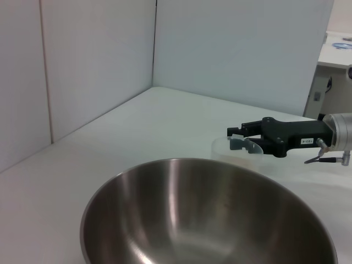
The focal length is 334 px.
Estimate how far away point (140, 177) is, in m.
0.391
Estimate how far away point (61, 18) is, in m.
0.536
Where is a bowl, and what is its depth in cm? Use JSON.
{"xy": [209, 219], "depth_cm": 41.3}
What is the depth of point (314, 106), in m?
1.734
